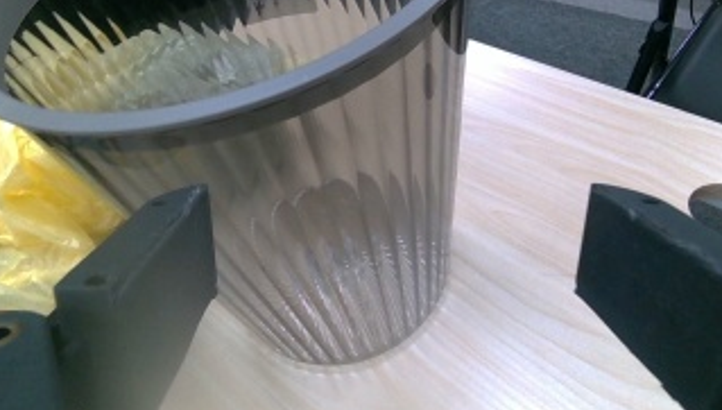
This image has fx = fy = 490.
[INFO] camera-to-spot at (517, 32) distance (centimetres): 152
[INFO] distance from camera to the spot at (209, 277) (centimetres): 10
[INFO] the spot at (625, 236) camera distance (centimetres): 9
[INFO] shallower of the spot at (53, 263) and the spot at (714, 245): spot at (714, 245)
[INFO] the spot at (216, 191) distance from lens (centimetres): 16
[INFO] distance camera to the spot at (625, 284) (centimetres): 9
